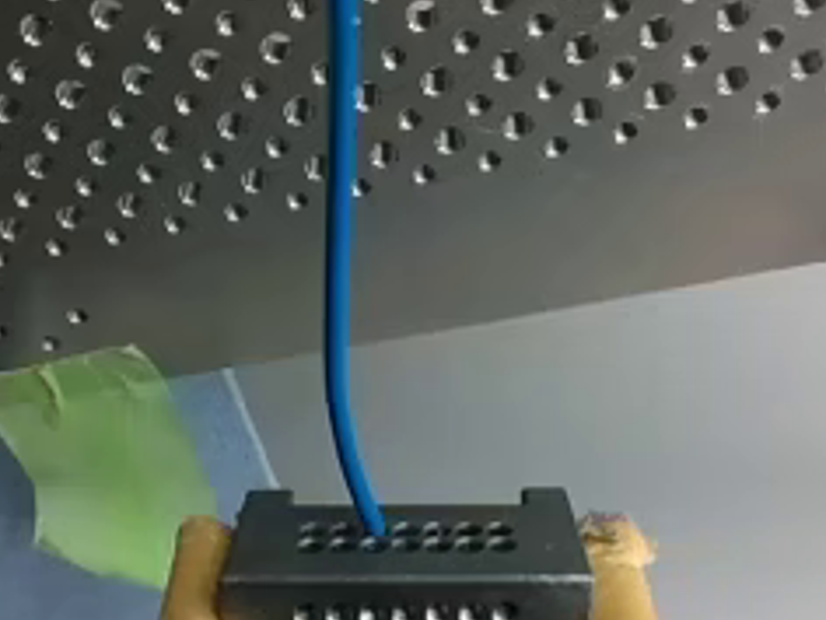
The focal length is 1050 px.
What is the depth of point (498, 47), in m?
0.287
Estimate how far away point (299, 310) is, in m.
0.362
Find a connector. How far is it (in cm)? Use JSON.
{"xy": [404, 569], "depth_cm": 11.5}
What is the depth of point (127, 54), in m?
0.287
